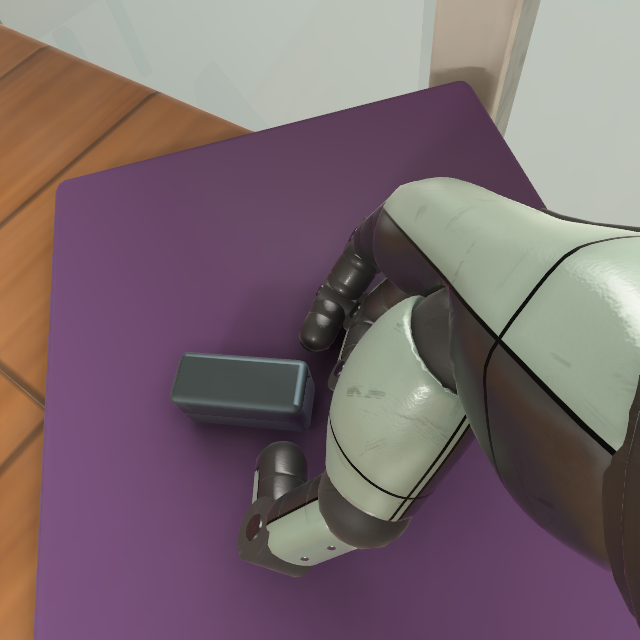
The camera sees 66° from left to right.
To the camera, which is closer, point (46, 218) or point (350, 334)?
point (350, 334)

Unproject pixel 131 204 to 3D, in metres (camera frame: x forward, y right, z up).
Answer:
(0.255, -0.097, 0.060)

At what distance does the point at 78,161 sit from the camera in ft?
1.015

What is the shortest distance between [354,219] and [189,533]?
0.494ft

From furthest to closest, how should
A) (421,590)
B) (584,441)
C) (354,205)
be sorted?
(354,205), (421,590), (584,441)

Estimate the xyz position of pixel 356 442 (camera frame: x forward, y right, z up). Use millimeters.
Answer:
(98, 7, -24)

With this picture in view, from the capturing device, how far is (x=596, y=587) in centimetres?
15.4

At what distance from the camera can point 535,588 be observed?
0.510ft

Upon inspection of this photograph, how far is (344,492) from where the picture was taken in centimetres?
10.5

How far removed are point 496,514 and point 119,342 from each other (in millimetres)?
165

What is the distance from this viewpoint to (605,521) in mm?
57

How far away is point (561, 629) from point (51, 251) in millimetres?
288

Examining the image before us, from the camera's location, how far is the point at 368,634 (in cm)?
15.4

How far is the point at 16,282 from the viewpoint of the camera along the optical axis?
268mm

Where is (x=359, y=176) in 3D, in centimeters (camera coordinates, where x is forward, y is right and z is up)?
(24.7, 2.0, 7.2)

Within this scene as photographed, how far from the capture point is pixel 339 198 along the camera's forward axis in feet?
0.793

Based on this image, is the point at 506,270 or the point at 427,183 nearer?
the point at 506,270

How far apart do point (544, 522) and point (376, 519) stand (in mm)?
45

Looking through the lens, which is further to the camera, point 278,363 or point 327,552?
point 278,363

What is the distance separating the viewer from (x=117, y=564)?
0.565 feet

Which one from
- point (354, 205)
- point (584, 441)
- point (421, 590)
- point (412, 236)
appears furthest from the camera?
point (354, 205)

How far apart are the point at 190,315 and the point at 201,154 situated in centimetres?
10.1

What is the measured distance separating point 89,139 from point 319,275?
0.202m
